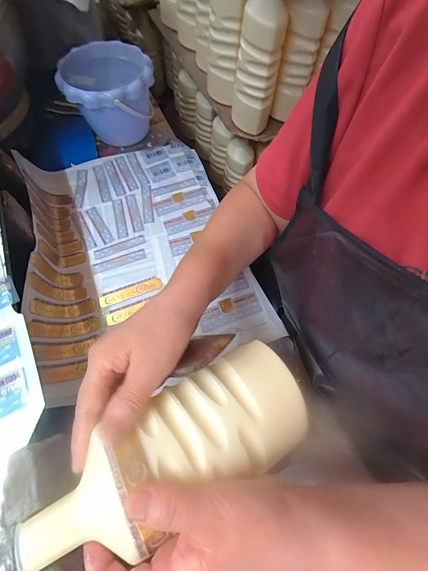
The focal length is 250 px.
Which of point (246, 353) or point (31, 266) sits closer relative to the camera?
point (246, 353)

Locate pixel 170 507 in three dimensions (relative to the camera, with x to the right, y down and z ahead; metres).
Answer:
(-0.027, 0.138, 0.158)

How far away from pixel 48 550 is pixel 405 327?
0.284 meters

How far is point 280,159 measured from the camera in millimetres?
260

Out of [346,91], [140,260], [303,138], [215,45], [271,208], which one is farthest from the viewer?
[215,45]

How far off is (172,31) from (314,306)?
929 millimetres

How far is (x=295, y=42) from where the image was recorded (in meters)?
0.422

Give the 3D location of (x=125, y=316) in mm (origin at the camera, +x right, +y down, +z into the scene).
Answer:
(-130, 45, 371)

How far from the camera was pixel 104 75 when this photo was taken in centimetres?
49.3

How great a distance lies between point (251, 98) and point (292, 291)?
382 mm

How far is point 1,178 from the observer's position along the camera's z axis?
0.318 meters

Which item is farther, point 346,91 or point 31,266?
point 31,266

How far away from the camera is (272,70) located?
43.0 centimetres

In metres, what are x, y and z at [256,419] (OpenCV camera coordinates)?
(0.035, 0.110, 0.208)

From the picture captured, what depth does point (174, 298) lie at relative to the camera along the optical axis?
0.696ft

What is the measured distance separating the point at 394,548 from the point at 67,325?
396mm

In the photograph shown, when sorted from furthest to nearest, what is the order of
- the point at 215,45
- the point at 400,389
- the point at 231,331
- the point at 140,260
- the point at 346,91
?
1. the point at 215,45
2. the point at 140,260
3. the point at 231,331
4. the point at 400,389
5. the point at 346,91

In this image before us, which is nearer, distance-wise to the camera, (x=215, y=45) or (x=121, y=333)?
(x=121, y=333)

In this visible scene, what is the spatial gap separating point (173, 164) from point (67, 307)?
1.056 ft

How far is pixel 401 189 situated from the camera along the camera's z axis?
0.577ft

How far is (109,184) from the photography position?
1.544ft

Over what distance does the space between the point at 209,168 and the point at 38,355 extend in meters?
0.764

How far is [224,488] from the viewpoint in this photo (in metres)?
0.174
